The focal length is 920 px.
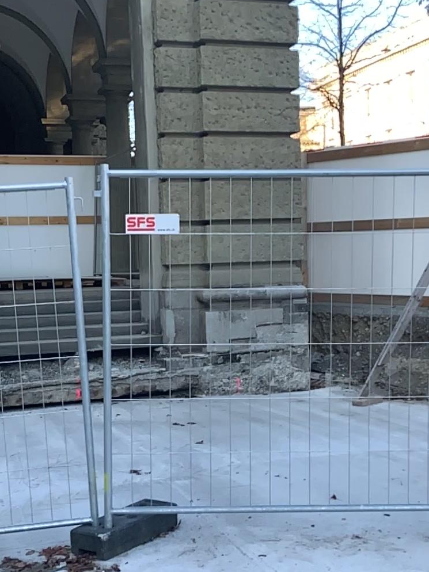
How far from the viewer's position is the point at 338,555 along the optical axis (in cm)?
454

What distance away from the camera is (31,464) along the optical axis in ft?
16.1

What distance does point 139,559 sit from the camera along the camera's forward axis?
182 inches

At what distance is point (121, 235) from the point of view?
4.81 metres
